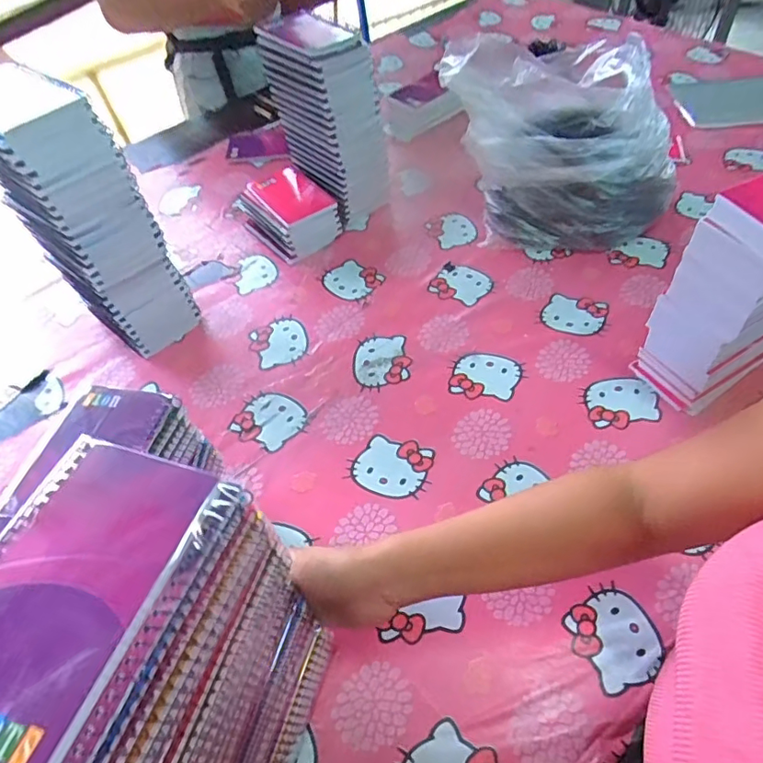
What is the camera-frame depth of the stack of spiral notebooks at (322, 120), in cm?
76.8
